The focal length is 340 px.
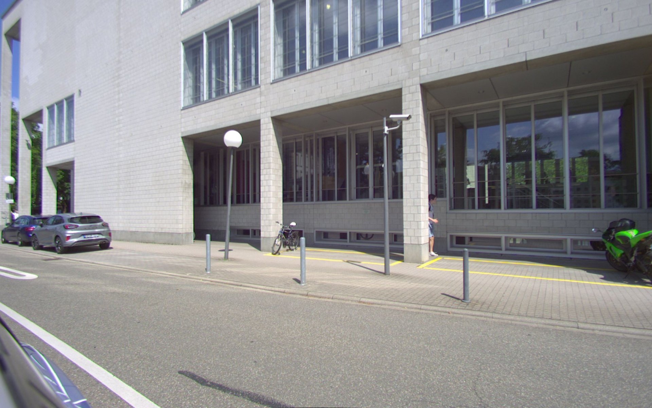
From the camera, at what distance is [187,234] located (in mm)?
15312

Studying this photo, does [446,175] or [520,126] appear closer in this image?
[446,175]

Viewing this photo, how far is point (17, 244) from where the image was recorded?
16.1 m

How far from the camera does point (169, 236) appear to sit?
15.4 meters

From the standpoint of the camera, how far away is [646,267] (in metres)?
6.54

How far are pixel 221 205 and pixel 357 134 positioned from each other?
1136 cm

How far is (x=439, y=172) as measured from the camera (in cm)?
1201

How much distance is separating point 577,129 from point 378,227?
1037 cm

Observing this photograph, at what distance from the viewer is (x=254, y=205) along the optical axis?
16.5 m

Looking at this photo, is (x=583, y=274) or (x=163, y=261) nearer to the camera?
(x=583, y=274)

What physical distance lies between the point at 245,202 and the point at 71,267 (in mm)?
7943

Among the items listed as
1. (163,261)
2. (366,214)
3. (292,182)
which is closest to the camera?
(163,261)

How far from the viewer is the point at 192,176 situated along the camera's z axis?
15.6 meters

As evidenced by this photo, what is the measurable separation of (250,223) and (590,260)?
12.8 m

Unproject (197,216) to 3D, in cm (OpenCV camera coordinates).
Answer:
(-671, 72, 1846)

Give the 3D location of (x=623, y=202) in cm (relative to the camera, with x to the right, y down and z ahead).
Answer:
(969, 0, 1083)

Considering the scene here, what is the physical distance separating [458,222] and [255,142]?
955 centimetres

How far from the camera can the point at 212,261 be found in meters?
10.7

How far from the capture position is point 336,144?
14.0 m

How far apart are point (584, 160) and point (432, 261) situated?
2099cm

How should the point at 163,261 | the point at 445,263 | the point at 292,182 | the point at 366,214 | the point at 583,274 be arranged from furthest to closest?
the point at 292,182
the point at 366,214
the point at 163,261
the point at 445,263
the point at 583,274

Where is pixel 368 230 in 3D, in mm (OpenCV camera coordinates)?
(1789, 1010, 12690)

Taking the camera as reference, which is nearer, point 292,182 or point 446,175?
point 446,175
